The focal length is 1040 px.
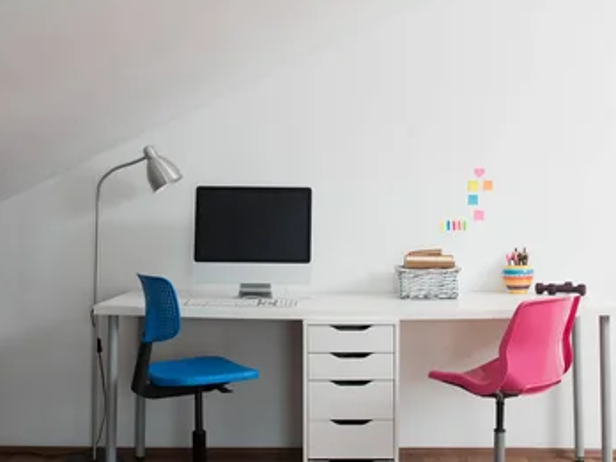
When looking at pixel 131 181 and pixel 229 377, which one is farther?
pixel 131 181

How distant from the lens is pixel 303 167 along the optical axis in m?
4.58

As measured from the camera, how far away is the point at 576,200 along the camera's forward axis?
454 cm

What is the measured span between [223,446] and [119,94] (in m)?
1.75

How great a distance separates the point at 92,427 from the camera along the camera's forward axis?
462 cm

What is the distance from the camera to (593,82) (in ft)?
14.8

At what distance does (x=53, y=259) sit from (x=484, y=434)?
2044mm

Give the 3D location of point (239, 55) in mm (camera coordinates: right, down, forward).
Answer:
(-260, -670, 4000)

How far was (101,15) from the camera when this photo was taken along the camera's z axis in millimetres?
2616

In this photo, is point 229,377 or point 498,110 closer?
point 229,377

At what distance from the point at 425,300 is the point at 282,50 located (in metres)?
1.18

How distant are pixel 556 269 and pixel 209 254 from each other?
1515mm

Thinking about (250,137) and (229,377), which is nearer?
(229,377)

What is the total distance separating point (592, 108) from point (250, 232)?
159 centimetres

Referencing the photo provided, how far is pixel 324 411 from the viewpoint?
3.89 m

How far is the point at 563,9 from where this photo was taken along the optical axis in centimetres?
452

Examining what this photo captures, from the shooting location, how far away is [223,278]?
432 cm

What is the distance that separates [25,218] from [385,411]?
1.83 metres

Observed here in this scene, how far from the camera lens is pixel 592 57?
452cm

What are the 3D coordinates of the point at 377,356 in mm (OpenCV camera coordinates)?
(261, 468, 3884)

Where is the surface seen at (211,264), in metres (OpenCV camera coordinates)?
(-0.40, 0.14, 4.33)
